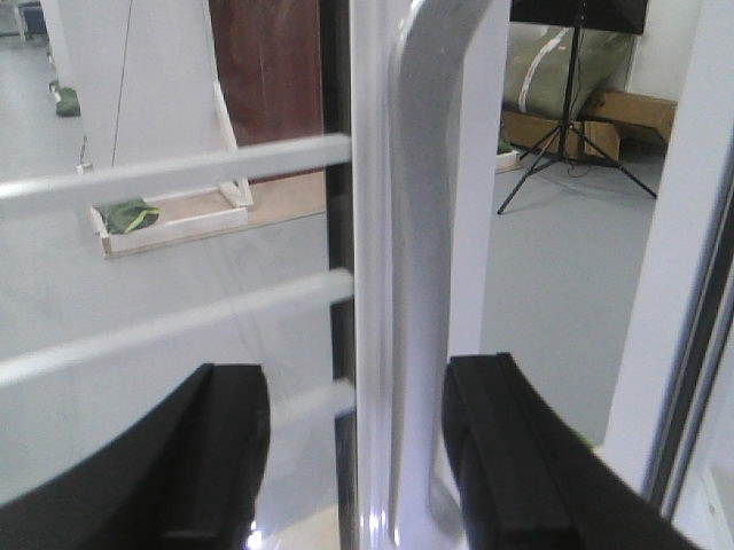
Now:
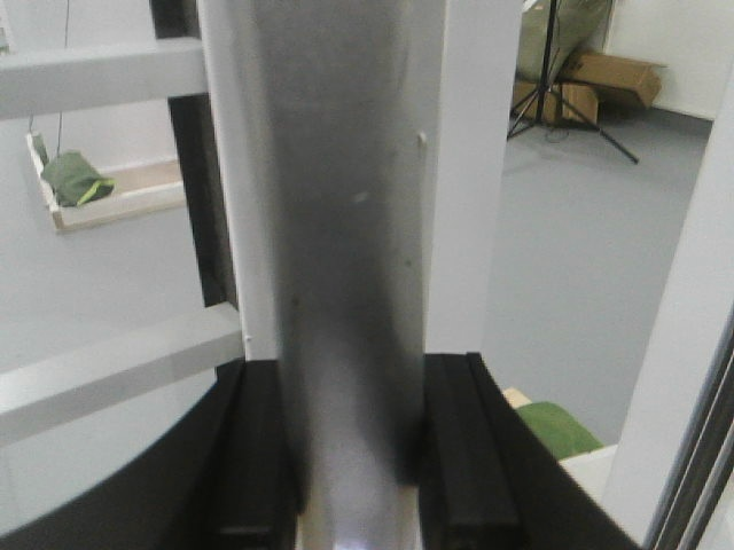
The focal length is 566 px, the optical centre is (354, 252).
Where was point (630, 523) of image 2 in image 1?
hidden
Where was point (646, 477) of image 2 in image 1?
[633, 446]
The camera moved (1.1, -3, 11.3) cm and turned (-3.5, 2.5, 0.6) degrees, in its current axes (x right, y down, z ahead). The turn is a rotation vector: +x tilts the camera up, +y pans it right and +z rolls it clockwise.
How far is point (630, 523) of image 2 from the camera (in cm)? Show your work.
Match in image 1: hidden, so can't triangulate
Estimated depth ≈ 48.7 cm
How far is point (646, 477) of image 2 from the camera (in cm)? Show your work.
Match in image 1: (633, 446)
Lens distortion: small
Corrected for the turn = (633, 446) rotated by (3.5, -2.5, -0.6) degrees = (600, 402)
Shift in y = 402 - 477 = -75 px
Pixels from centre = 402 - 252 = 150 px
Depth = (focal length × move down - pixels from centre × move ahead) / shift = (566 × (-3) - 150 × 11.3) / (-75) = (-1698 - 1695) / (-75) = -3393 / (-75) = 45.2 cm
